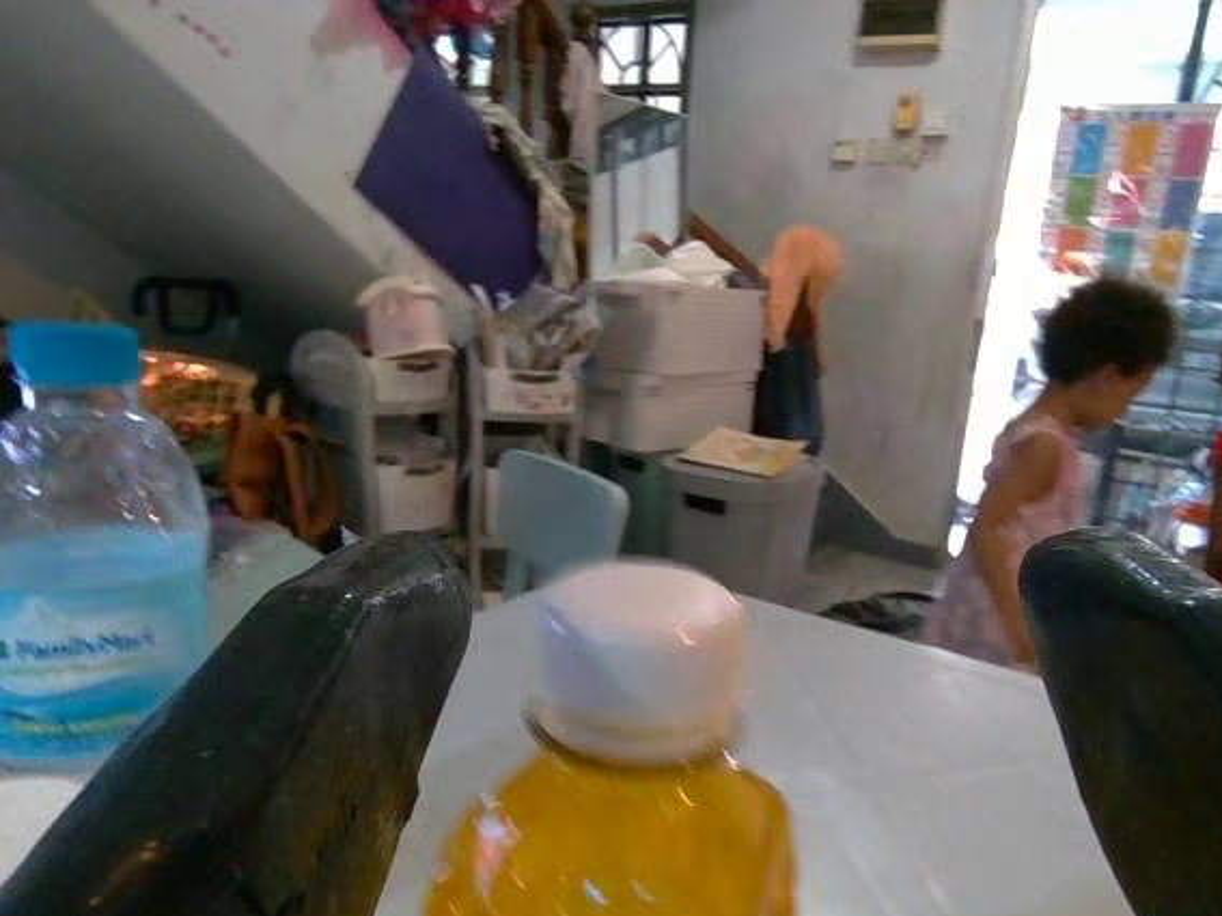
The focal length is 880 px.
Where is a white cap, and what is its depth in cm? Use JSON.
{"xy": [641, 658], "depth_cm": 10.7}
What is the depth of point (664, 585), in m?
0.114
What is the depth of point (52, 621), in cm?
24.1
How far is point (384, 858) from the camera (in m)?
0.078
